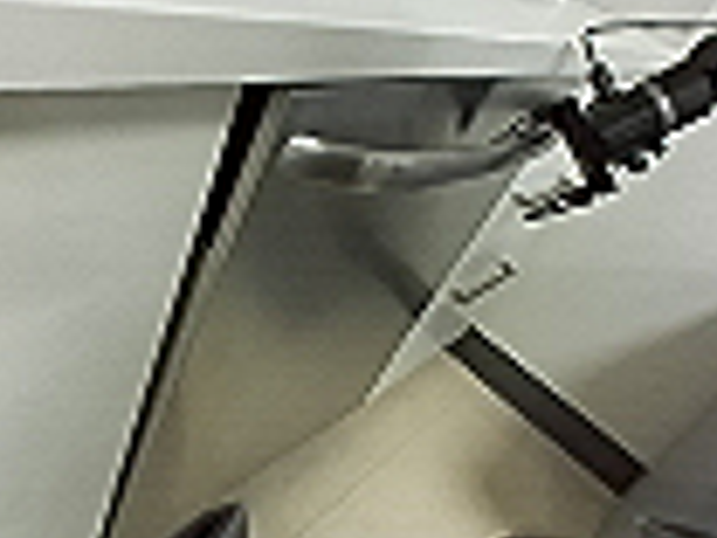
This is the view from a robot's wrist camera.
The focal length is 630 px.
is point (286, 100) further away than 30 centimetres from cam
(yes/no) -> Yes
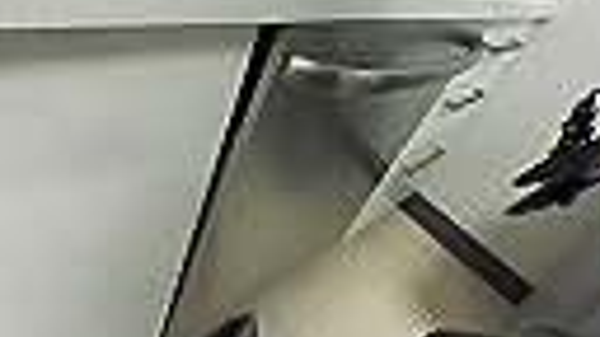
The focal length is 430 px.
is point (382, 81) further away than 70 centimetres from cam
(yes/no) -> No
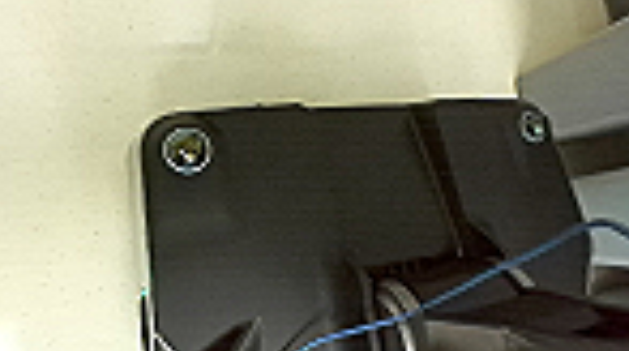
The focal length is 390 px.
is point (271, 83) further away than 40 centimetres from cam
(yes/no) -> Yes
